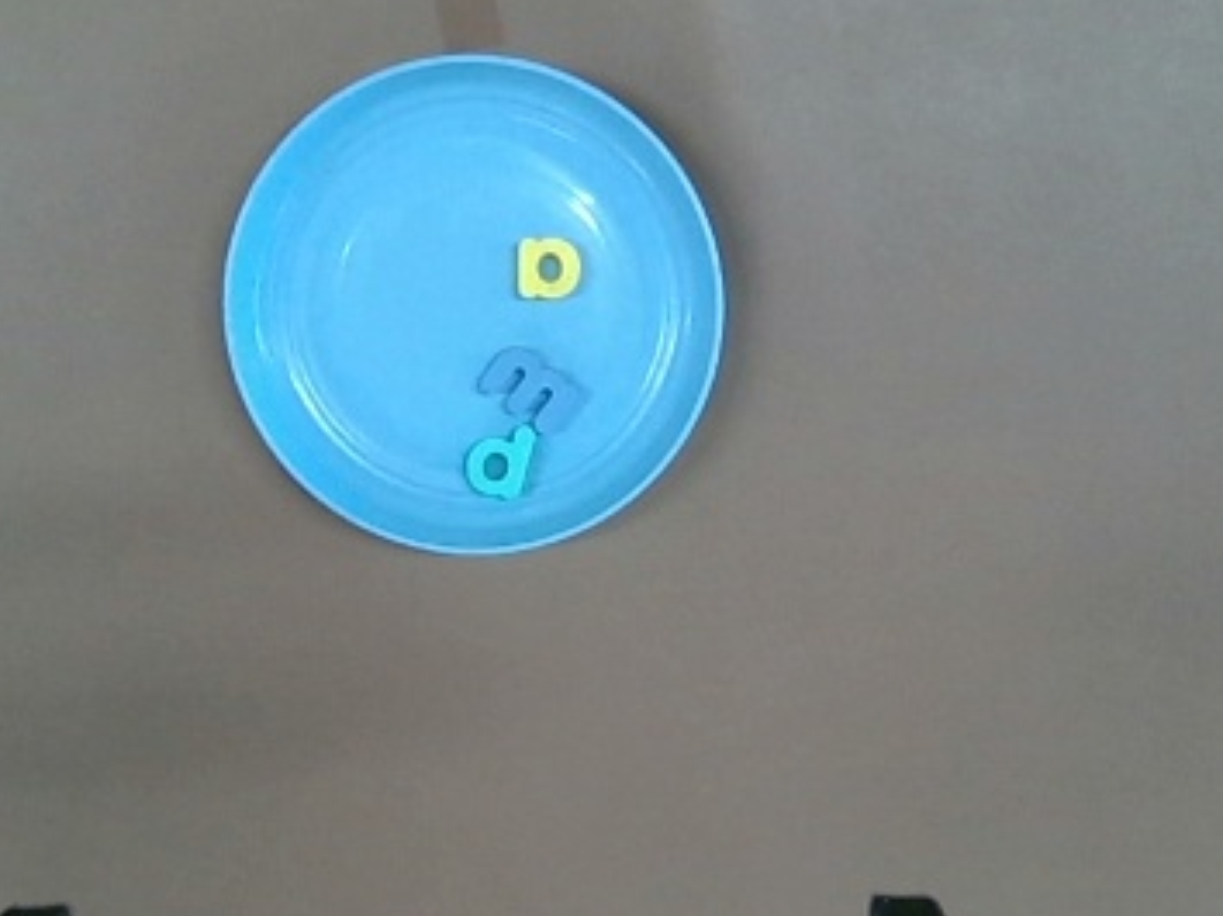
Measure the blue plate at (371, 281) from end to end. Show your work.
True size ≈ 19.7 cm
Edge pixels: (226, 304), (723, 304)
Apparent size = 723 - 226 = 497 px
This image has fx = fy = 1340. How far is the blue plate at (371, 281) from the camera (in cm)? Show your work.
Depth = focal length · true size / apparent size = 1340 · 19.7 / 497 = 53.1 cm
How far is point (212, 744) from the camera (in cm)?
57.9
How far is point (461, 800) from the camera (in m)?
0.583
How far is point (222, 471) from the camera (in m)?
0.561
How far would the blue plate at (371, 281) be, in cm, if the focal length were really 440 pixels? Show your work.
Depth = focal length · true size / apparent size = 440 · 19.7 / 497 = 17.4 cm
